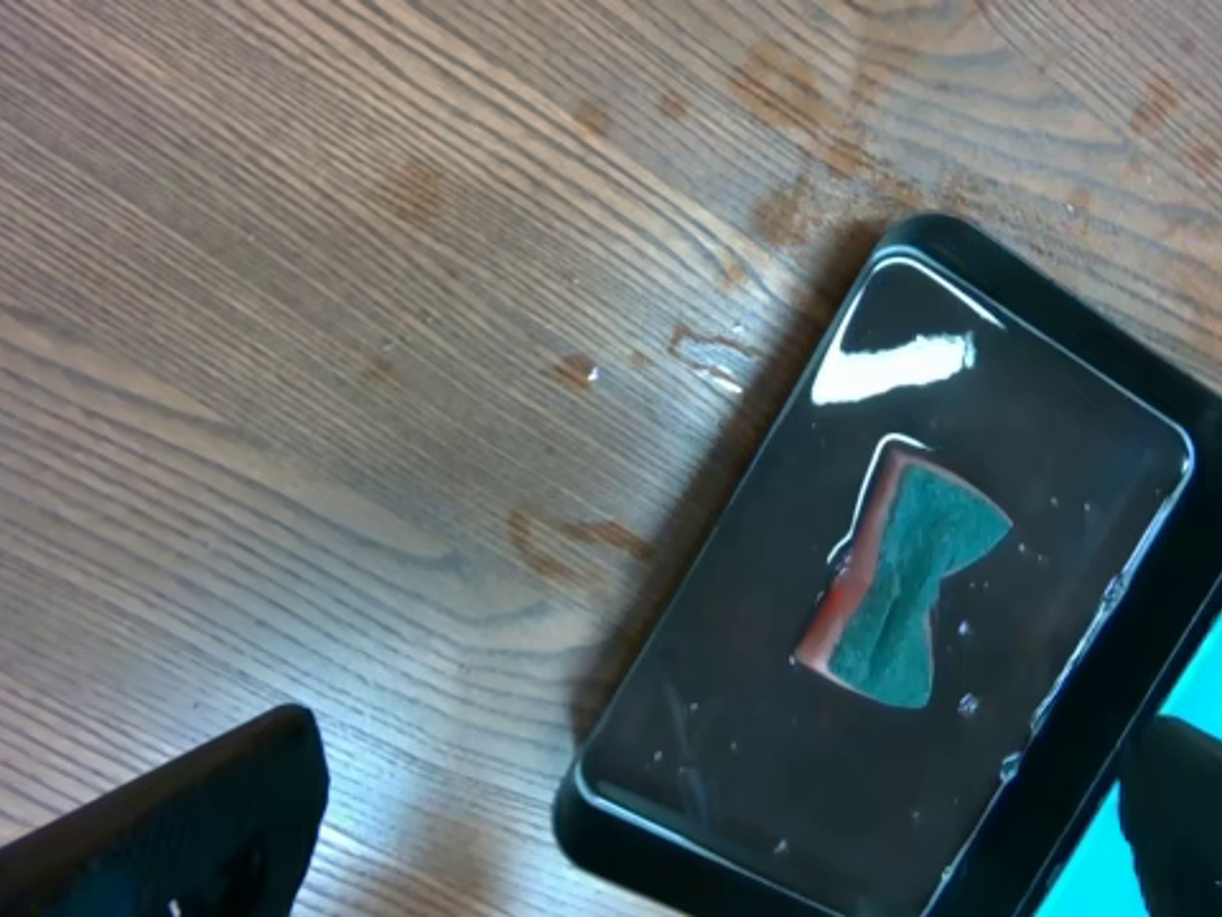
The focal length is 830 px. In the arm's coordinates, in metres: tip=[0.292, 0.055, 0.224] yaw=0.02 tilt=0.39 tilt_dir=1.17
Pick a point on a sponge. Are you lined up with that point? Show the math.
Sponge: pixel (930, 526)
Spot straight below the gripper: (625, 484)
Gap right in the picture ~ 0.125 m
Gap up in the picture ~ -0.018 m
Picture right, in the arm's axes = (cos(yaw), sin(yaw)) = (cos(0.02), sin(0.02)) = (1.000, 0.020)
Picture up, in the arm's axes = (-sin(yaw), cos(yaw)) = (-0.020, 1.000)
Move = gap right * picture right + gap up * picture up = 0.125 * (1.000, 0.020) + (-0.018) * (-0.020, 1.000) = (0.125, -0.015) m
Goal = tip + move = (0.292, 0.055) + (0.125, -0.015) = (0.417, 0.040) m
Length of the move = sqrt(0.125**2 + (-0.015)**2) = 0.126 m
Lined up (within 0.02 m)? 0.126 >= 0.02, so no
